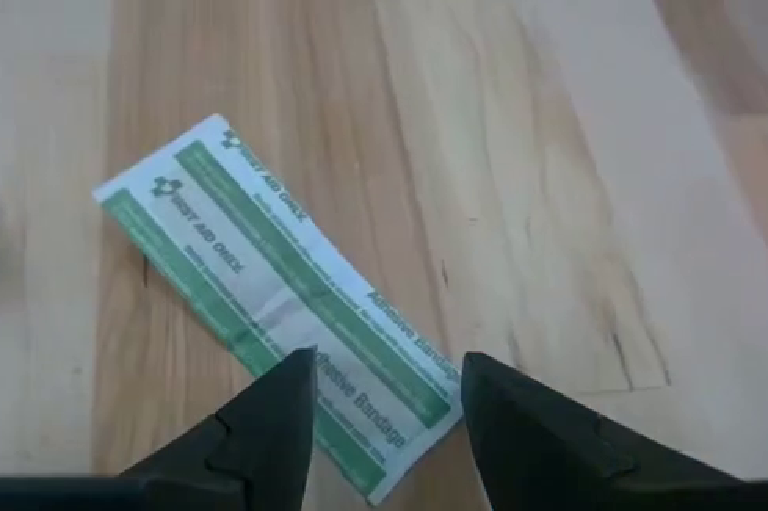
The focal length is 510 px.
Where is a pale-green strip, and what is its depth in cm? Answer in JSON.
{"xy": [419, 397], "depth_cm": 10.7}
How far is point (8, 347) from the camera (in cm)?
10.4
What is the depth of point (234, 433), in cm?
6.9
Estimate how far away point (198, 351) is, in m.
0.108
